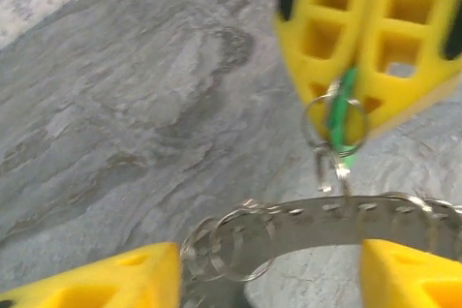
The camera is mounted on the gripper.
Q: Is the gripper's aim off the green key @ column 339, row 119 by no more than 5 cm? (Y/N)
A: Y
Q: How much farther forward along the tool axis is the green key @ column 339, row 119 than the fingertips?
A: 22 mm
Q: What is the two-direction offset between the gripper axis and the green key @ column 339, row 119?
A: right 19 mm and up 29 mm
